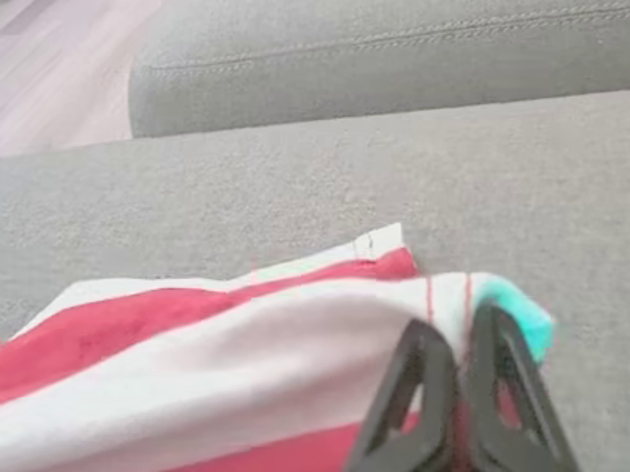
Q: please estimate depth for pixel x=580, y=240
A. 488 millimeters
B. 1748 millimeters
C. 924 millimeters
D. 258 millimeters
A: D. 258 millimeters
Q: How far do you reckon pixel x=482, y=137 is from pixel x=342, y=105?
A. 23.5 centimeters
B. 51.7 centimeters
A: A. 23.5 centimeters
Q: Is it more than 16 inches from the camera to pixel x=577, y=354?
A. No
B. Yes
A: A. No
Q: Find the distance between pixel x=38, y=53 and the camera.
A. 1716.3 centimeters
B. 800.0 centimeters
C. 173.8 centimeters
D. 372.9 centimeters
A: C. 173.8 centimeters
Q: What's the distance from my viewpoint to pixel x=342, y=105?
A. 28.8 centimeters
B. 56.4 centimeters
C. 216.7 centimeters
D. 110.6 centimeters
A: B. 56.4 centimeters
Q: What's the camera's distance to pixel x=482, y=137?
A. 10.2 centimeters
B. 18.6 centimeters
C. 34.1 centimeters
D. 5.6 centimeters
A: C. 34.1 centimeters
